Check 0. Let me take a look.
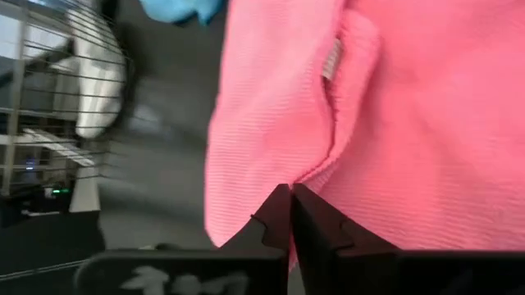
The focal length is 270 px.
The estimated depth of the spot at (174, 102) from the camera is 11.3 inches.
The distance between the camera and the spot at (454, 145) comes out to 3.9 inches.
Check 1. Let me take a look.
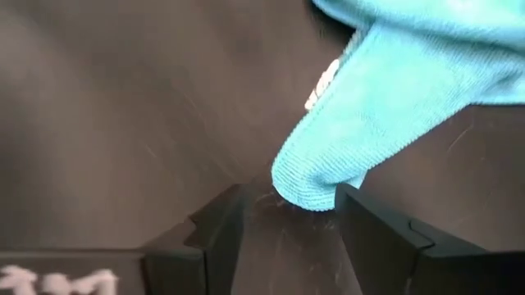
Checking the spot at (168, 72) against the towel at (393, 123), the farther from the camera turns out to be the spot at (168, 72).
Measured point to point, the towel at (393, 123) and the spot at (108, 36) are 7.6 inches apart.
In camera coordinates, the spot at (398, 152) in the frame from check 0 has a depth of 4.4 inches.
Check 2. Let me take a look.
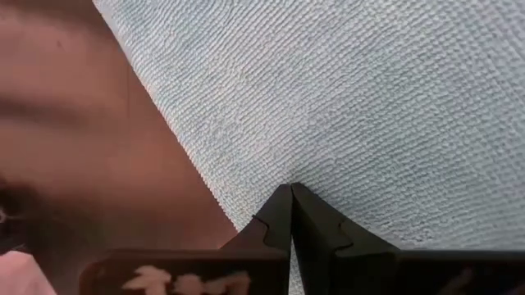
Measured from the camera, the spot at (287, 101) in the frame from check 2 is 4.1 inches away.
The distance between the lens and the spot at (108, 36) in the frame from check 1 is 7.3 inches.
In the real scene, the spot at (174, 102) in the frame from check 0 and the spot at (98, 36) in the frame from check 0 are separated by 8.4 inches, point to point.
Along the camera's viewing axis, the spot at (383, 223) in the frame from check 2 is 3.9 inches out.
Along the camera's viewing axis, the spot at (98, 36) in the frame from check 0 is 15.3 inches out.
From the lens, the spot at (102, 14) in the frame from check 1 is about 7.4 inches away.
